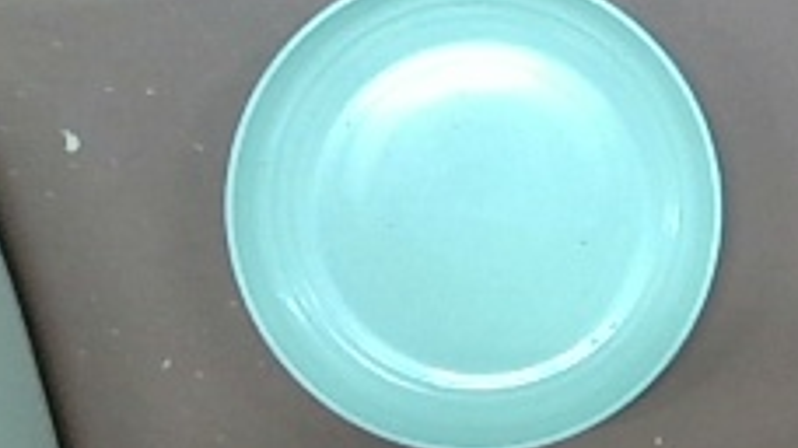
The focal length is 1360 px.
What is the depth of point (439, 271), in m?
0.566
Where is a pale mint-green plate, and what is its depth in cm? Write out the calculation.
Pixel: (477, 180)
Endpoints: (229, 208), (719, 208)
Span in the image = 719 - 229 = 490 px
Real span ~ 19.8 cm
Depth = focal length * real span / span in the image = 1360 * 19.8 / 490 = 55.0 cm
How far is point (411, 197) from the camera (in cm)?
56.2
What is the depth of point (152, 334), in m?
0.575
